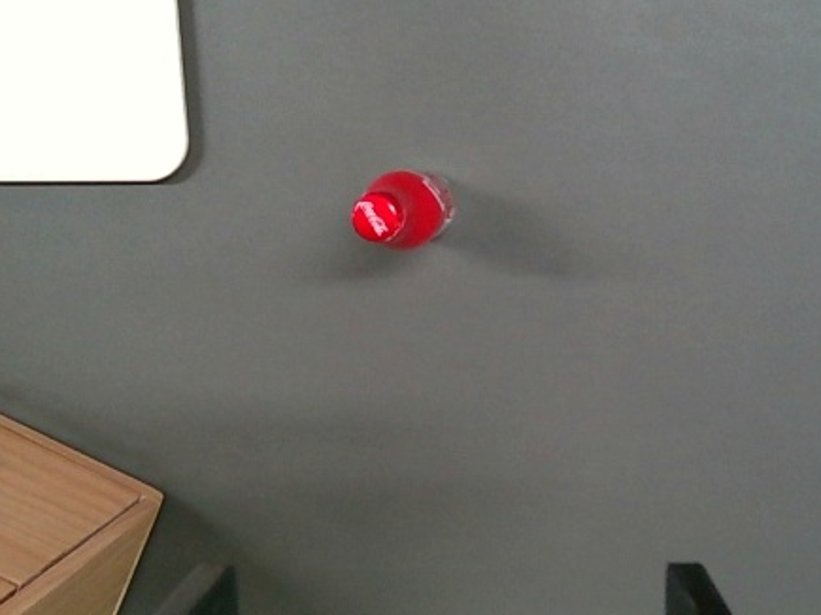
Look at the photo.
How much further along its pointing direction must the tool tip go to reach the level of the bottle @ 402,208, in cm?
28 cm
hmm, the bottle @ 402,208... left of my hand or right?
Left
